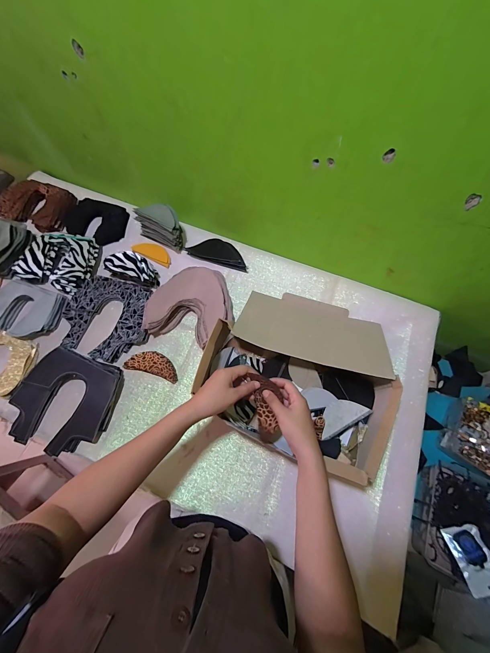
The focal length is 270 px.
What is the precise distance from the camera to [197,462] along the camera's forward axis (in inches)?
20.21

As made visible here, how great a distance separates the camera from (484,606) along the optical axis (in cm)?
47.0

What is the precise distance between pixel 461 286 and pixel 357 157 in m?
0.379

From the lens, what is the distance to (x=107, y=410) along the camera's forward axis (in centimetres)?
52.6

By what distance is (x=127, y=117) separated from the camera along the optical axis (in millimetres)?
541

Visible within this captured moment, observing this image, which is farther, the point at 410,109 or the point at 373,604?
the point at 373,604

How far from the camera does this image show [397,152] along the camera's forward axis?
40.6 centimetres

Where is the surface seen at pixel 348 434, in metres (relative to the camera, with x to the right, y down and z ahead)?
(0.205, 0.214, 0.525)

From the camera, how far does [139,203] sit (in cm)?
72.5

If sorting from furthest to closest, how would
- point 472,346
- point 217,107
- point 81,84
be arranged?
point 472,346
point 81,84
point 217,107

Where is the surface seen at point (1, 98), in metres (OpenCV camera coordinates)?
(-0.577, -0.540, 0.629)

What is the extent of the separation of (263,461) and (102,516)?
0.285 metres

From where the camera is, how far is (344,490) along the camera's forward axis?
0.503m

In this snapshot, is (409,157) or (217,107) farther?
(217,107)

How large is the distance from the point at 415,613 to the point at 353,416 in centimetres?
38.1

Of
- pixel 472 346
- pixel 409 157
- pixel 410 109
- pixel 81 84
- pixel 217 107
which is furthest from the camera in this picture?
pixel 472 346

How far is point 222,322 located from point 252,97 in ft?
1.223

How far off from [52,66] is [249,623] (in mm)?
864

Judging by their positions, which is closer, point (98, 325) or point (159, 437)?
point (159, 437)

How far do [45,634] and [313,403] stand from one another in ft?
1.485

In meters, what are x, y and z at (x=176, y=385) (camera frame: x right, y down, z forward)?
(-0.147, 0.127, 0.568)

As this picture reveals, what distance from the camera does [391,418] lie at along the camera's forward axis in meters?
0.455

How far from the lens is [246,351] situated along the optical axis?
1.955ft
